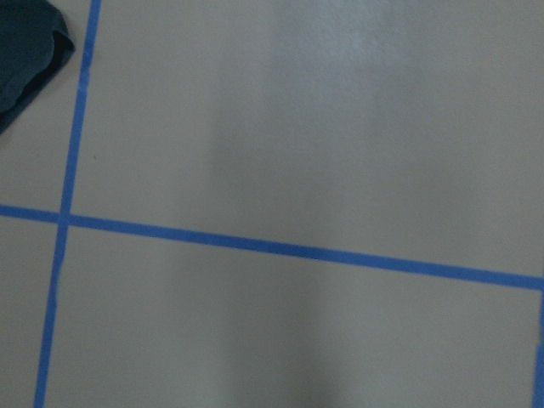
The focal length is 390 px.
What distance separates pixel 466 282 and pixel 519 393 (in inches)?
3.27

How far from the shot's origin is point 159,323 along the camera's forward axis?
0.995 ft

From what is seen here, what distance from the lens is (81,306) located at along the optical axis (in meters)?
0.31

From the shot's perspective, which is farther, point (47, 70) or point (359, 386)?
point (47, 70)

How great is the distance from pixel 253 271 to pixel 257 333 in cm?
4.6

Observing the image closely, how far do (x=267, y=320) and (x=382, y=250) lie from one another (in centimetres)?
10.0

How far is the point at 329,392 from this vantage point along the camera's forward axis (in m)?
0.29

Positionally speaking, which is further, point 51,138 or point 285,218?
point 51,138

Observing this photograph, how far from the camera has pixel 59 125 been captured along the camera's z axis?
0.32 meters

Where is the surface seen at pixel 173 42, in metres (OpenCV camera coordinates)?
(-0.080, -0.129, 0.316)

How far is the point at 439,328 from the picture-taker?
0.28m

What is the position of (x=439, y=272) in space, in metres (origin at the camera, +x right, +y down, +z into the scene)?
(0.120, 0.050, 0.282)

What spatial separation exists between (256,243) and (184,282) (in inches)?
2.52

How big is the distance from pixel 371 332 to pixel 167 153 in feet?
0.68

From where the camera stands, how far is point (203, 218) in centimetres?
30.4

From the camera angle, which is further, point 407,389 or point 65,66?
point 65,66

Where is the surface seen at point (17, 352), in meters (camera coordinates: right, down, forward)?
(-0.206, 0.121, 0.315)

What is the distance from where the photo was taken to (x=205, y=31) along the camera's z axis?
0.31 meters

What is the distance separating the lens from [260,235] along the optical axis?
0.977 ft

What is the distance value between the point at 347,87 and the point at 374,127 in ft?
0.12

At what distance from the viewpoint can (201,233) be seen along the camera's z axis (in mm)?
303
